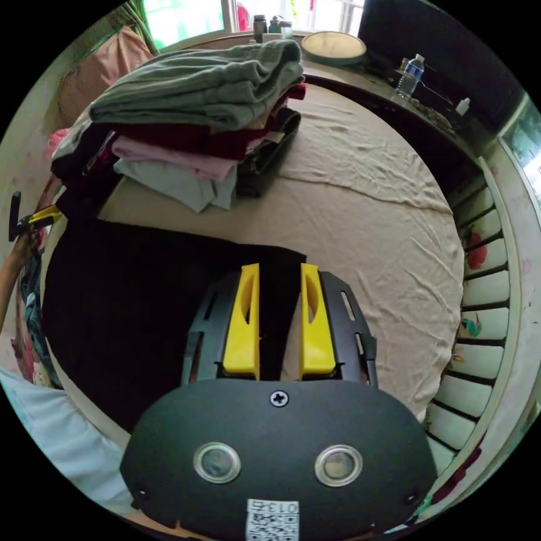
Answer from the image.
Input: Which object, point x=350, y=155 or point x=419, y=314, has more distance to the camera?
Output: point x=350, y=155
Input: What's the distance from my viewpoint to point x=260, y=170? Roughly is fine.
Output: 30 cm
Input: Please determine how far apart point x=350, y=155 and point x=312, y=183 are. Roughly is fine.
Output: 16 cm
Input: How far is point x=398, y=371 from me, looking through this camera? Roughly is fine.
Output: 25 cm
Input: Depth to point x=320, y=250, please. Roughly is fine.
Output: 31 cm
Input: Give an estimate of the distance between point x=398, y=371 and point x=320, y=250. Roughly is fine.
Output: 30 cm
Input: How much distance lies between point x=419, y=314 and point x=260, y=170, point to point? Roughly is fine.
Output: 45 cm
